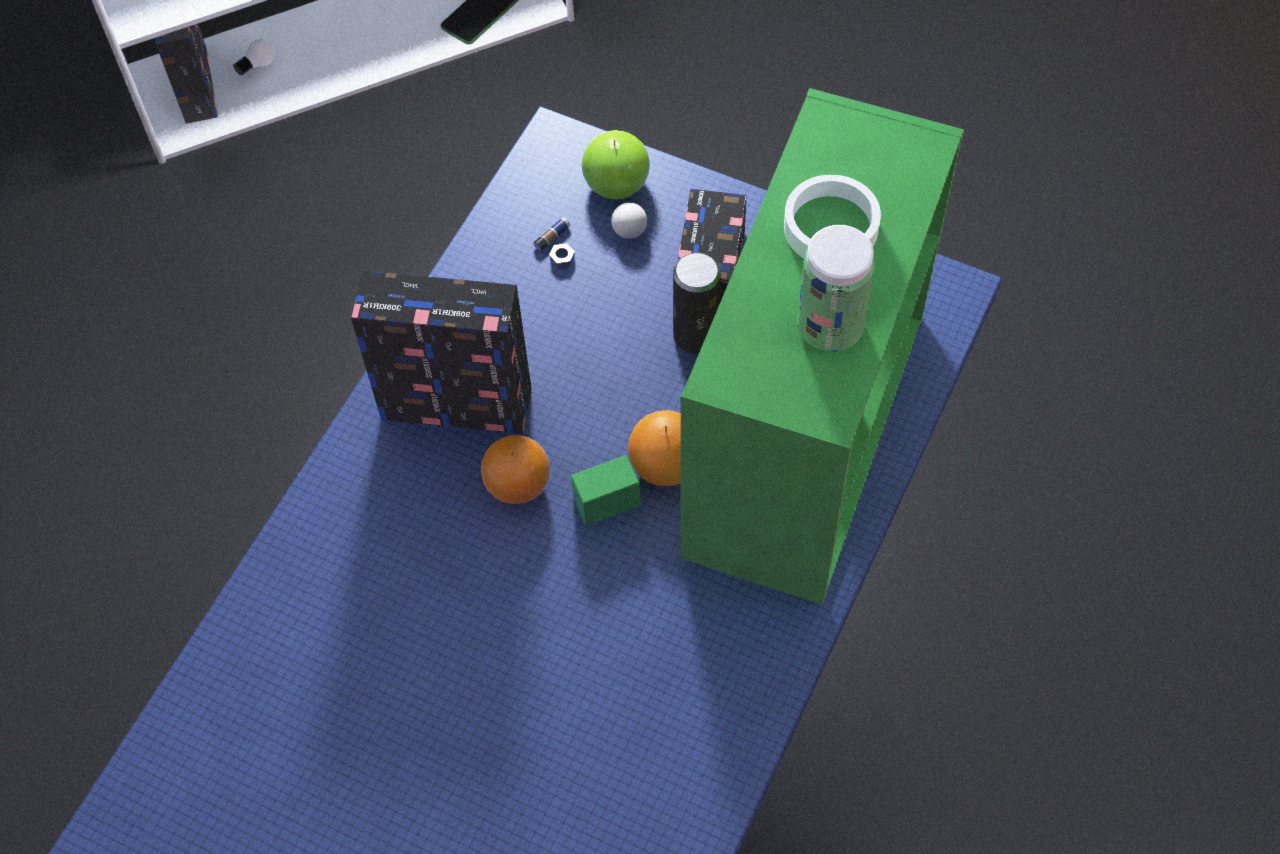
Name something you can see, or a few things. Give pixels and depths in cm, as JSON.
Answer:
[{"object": "box", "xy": [444, 351], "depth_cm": 183.9}, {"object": "block", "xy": [606, 490], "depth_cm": 187.5}]

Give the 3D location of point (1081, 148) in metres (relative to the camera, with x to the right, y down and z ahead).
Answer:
(0.786, -0.496, 3.108)

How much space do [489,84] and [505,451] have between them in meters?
1.483

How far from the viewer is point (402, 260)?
3.016 m

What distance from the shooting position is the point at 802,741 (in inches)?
101.22

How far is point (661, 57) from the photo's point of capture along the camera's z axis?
127.29 inches

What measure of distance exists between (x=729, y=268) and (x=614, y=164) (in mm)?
205

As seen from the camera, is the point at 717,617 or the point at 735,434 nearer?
the point at 735,434

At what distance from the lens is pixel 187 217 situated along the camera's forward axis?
3071 mm

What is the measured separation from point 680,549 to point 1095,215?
1.468m

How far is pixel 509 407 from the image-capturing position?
75.78 inches

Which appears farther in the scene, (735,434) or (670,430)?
(670,430)

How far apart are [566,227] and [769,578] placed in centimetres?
52.5

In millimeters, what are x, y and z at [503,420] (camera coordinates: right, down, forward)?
(-153, -7, 1952)

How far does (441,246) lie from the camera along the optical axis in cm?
302.9

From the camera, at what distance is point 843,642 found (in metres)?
2.648

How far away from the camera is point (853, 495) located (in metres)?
1.916
